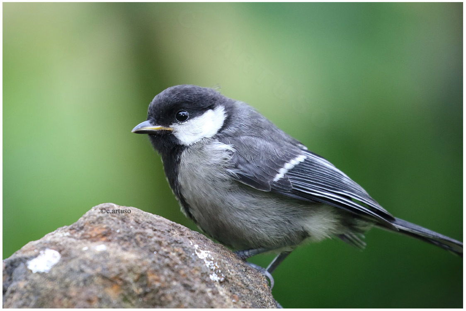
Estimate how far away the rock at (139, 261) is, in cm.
244.7
